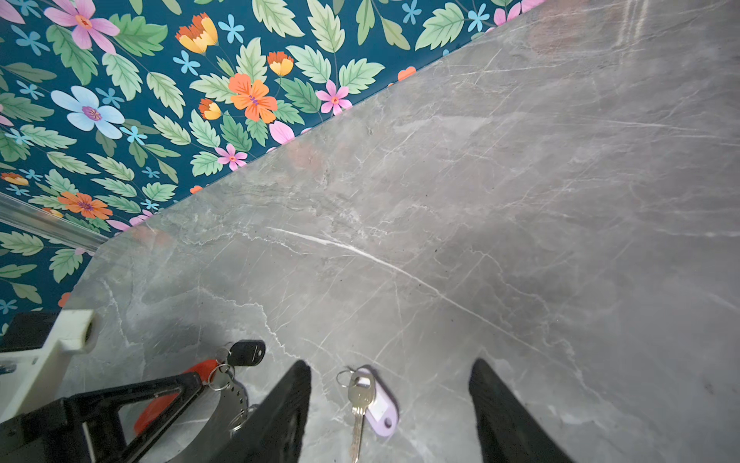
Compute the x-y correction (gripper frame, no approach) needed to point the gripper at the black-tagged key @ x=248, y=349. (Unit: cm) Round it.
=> left 15 cm, down 15 cm
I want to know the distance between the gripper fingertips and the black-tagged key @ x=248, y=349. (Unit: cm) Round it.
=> 24 cm
